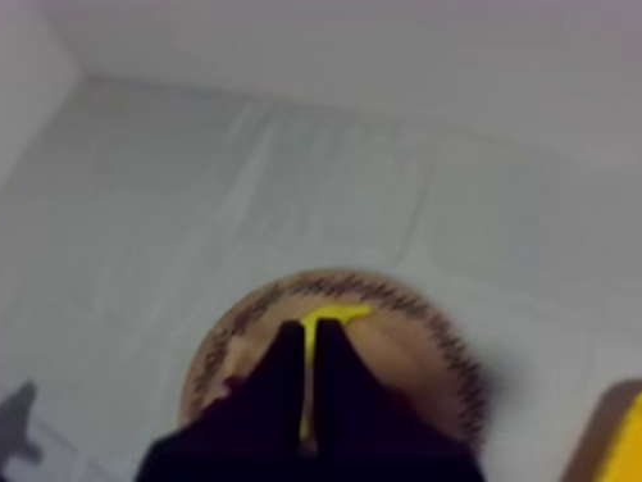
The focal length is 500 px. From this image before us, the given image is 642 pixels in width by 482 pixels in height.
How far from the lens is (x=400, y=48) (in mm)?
524

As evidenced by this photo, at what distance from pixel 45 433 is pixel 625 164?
0.782 m

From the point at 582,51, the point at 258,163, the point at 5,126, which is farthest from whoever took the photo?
the point at 5,126

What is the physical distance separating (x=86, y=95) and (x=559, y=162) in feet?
2.554

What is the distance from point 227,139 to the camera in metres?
0.672

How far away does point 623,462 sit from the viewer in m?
0.377

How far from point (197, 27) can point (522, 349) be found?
1.858 ft

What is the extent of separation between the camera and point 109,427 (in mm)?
509

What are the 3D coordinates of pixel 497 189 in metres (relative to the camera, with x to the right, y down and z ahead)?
(0.204, -0.060, 0.549)

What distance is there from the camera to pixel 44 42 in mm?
755

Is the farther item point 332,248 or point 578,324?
point 332,248

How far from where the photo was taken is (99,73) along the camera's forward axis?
0.824 meters

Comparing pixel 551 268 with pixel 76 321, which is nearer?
pixel 551 268

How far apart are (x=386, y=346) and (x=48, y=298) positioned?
462 mm

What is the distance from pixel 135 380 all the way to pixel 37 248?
291mm

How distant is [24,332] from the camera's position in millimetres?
597

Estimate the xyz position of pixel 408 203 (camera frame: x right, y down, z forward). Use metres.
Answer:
(0.099, -0.043, 0.564)

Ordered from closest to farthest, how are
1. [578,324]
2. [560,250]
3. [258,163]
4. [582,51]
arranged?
[582,51] → [578,324] → [560,250] → [258,163]

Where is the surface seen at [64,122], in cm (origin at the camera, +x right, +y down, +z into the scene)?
(-45.7, -21.1, 78.7)

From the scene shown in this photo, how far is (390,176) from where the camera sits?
58.6 centimetres

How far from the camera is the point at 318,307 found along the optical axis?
52.0cm

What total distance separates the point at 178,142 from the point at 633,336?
0.634 metres

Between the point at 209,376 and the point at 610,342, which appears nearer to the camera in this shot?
the point at 610,342
